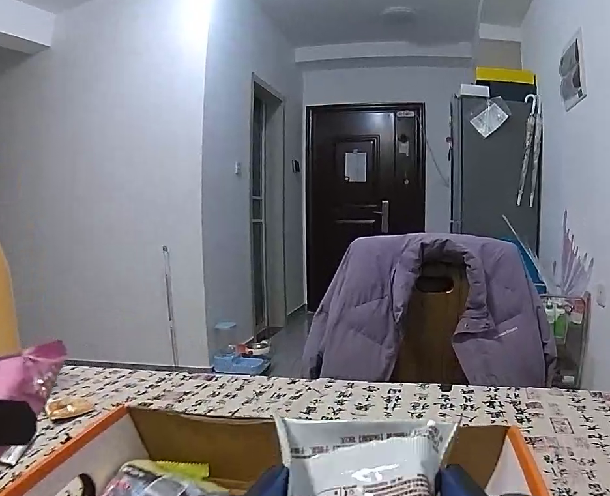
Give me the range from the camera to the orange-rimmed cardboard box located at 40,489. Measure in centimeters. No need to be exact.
26 cm
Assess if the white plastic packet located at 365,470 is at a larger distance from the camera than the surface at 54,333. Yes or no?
no
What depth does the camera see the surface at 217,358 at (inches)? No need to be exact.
114 in
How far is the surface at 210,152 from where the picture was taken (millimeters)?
2911 mm
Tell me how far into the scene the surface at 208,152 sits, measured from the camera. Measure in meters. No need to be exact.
2.89 m
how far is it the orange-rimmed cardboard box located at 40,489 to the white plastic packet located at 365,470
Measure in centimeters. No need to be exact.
26 cm
